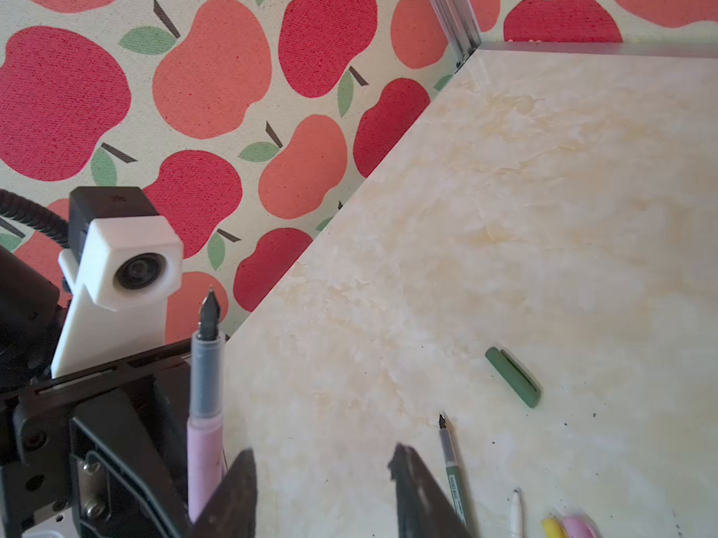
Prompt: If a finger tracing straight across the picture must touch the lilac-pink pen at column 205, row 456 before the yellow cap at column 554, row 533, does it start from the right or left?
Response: left

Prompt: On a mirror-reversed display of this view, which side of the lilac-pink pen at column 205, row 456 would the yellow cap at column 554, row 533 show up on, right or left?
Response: left

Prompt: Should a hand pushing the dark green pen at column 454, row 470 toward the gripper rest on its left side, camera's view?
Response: no

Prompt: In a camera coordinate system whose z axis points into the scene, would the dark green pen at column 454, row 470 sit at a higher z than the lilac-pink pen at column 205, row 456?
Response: yes

